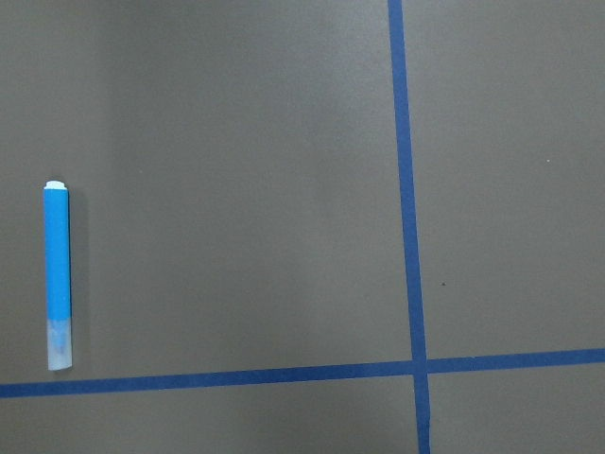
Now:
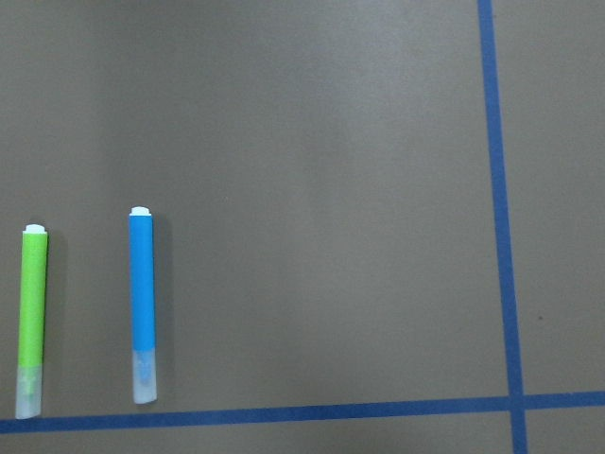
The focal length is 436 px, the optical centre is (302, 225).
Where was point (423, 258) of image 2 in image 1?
[329, 228]
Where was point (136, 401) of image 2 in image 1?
[51, 368]
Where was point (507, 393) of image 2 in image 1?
[410, 358]
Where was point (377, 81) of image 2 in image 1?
[286, 58]
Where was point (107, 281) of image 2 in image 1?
[25, 253]
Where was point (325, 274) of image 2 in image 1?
[236, 245]
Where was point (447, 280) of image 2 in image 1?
[353, 249]
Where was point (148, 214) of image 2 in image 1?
[64, 188]
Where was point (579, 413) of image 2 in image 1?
[480, 377]
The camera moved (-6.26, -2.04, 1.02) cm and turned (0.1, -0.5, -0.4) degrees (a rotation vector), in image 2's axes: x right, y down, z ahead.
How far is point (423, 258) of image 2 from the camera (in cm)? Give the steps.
Match in image 1: (329, 228)
Lens distortion: small
Corrected for the turn = (329, 228) rotated by (-0.1, 0.5, 0.4) degrees = (333, 229)
Disparity in x = 333 - 423 = -90 px
Pixels from centre = 333 - 302 = 31 px
Depth = (focal length × move right - pixels from centre × move ahead) / disparity = (436 × (-6.26) - 31 × 1.02) / (-90) = (-2729.36 - 31.62) / (-90) = -2760.98 / (-90) = 30.7 cm
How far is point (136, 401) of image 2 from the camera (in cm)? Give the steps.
Match in image 1: (51, 368)
Lens distortion: small
Corrected for the turn = (51, 368) rotated by (-0.1, 0.5, 0.4) degrees = (55, 366)
Disparity in x = 55 - 136 = -81 px
Pixels from centre = 55 - 302 = -247 px
Depth = (focal length × move right - pixels from centre × move ahead) / disparity = (436 × (-6.26) - (-247) × 1.02) / (-81) = (-2729.36 - (-251.94)) / (-81) = -2477.42 / (-81) = 30.6 cm
